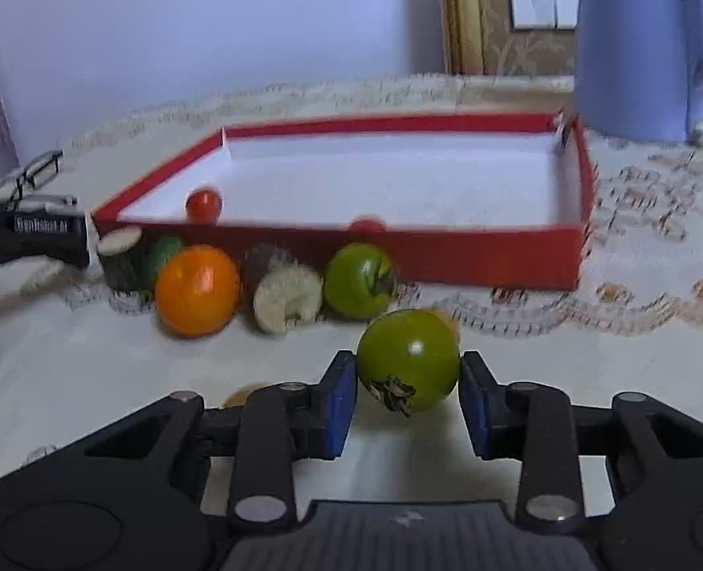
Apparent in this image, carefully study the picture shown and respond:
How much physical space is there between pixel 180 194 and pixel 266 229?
0.182m

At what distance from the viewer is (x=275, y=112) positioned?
60.5 cm

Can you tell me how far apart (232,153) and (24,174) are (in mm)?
304

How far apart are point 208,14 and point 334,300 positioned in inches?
38.73

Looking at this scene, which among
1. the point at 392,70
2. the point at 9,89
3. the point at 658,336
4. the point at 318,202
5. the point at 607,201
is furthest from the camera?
the point at 9,89

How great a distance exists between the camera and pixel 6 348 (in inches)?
9.85

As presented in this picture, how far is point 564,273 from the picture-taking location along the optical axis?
21.6 centimetres

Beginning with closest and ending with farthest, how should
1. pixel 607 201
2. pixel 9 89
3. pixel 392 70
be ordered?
pixel 607 201, pixel 392 70, pixel 9 89

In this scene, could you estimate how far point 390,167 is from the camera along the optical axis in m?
0.376

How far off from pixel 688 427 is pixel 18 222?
0.302 metres

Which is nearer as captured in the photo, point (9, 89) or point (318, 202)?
point (318, 202)

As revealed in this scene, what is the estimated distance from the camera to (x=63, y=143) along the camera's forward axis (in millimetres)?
748

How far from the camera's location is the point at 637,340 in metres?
0.186

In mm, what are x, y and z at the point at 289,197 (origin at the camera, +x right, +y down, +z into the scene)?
(-46, -64, 362)

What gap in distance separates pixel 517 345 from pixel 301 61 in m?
0.947

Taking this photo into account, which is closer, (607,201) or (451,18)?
(607,201)

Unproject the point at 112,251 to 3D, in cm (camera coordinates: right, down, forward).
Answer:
(-13.9, -1.7, 26.6)

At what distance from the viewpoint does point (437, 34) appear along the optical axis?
92.3cm

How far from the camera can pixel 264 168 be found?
42.3 centimetres

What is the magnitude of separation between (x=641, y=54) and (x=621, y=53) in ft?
0.060

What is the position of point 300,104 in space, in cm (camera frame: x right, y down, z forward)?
(-7.1, -23.6, 62.5)

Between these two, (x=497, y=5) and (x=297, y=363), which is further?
(x=497, y=5)

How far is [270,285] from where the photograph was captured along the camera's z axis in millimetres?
220
